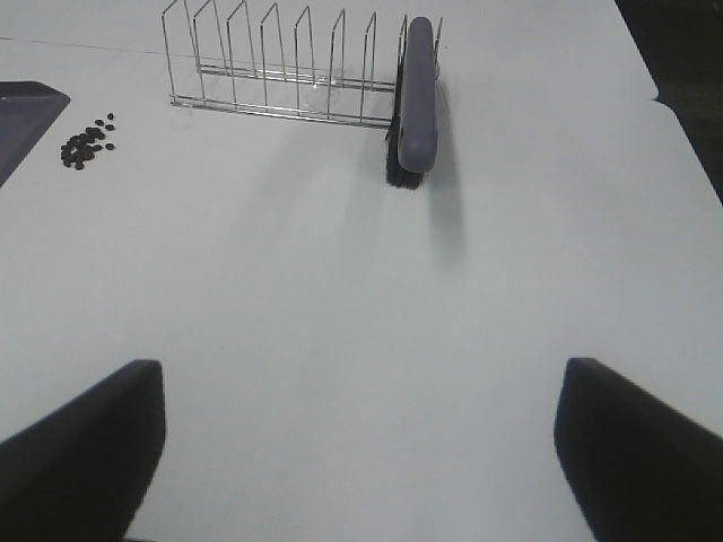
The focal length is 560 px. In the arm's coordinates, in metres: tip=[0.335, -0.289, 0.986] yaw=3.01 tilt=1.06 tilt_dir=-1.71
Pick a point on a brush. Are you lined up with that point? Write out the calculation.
Brush: pixel (415, 102)
Where the gripper would land, going straight down: below the picture
Error right in the picture ≈ 0.051 m
Error up in the picture ≈ 0.315 m
Picture right, in the arm's axes = (cos(yaw), sin(yaw)) = (cos(3.01), sin(3.01)) = (-0.991, 0.131)
Picture up, in the arm's axes = (-sin(yaw), cos(yaw)) = (-0.131, -0.991)
Move = error right × picture right + error up × picture up = 0.051 × (-0.991, 0.131) + 0.315 × (-0.131, -0.991) = (-0.092, -0.305) m
New position = tip + move = (0.335, -0.289) + (-0.092, -0.305) = (0.243, -0.594) m
Distance to move = √((-0.092)² + (-0.305)²) = 0.319 m
Lined up (within 0.02 m)? 0.319 ≥ 0.02, so no
